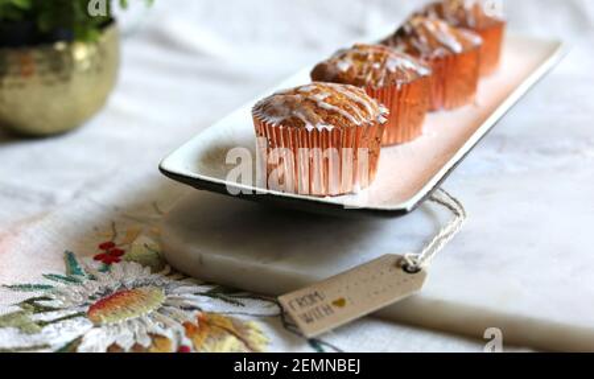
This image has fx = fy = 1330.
How far off is the white twine string from whoever took this picture, in mm? Just the number. -> 701
What's the depth of the paper gift tag in this frame, in mm? Just the number. -> 661
Estimate the distance from the camera to the iced cake in copper foil case seen at 320,139. Give it in mm. Just the number. -> 731
Guess how far the rectangular white ceramic tray is from the lens. Give it in mm. Just the number. -> 785
What is the distance between the camera and pixel 230,124, in mm? Just the number. -> 798
I want to know how far pixel 81,102 is from the camera. Give it in mm. Just the number. -> 929
Does pixel 115,267 sit beyond the 500 millimetres mark from the camera? True or false? -> true
